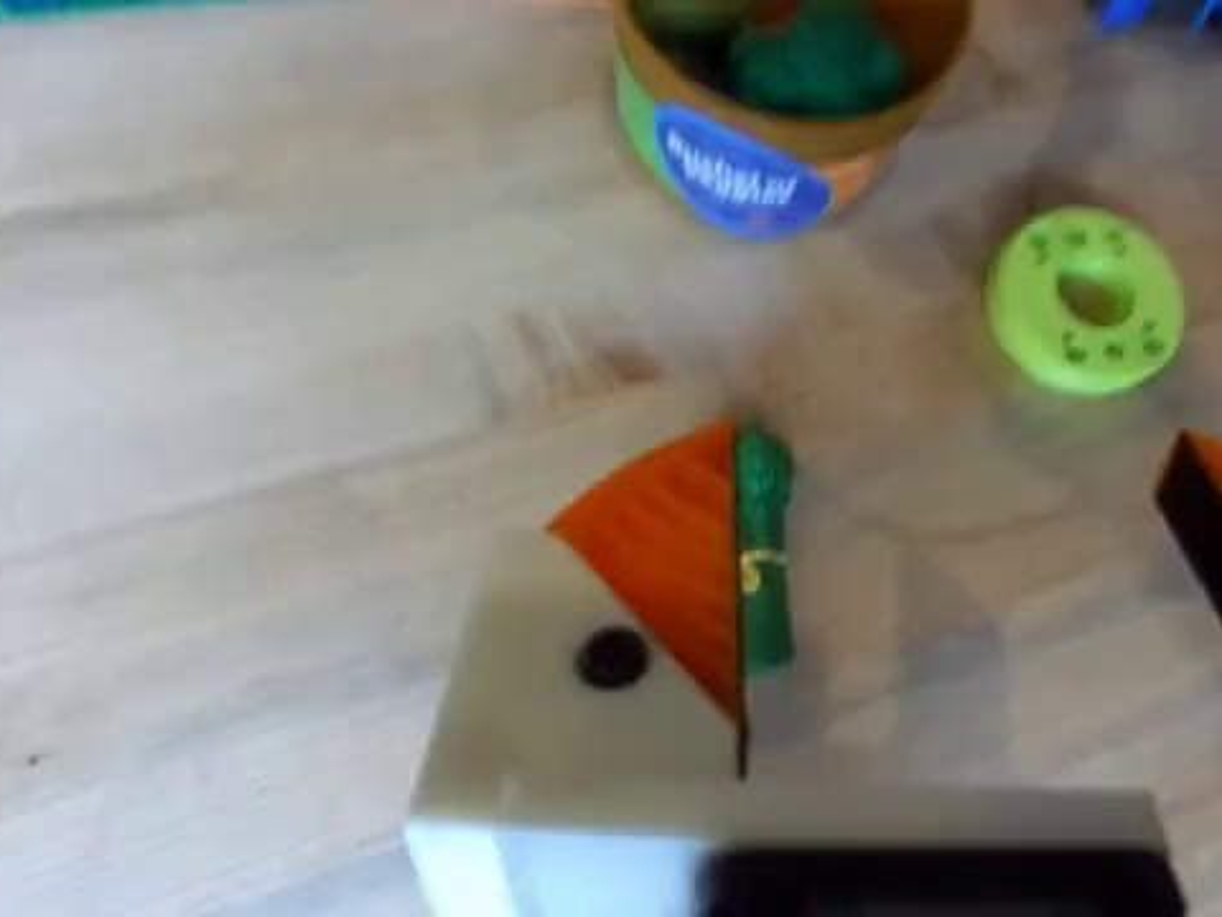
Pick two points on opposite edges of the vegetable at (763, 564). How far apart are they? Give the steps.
True size: about 9.9 cm
Edges: (763, 429), (763, 673)
Size in the image = 673 - 429 = 244 px
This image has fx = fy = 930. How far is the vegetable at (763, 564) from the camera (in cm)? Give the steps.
Distance from the camera = focal length * true size / size in the image = 930 * 9.9 / 244 = 37.7 cm
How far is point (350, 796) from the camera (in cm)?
32.7
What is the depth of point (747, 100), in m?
0.374
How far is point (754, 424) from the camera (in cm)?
40.3
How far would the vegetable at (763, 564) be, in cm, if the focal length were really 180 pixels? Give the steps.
Distance from the camera = focal length * true size / size in the image = 180 * 9.9 / 244 = 7.3 cm
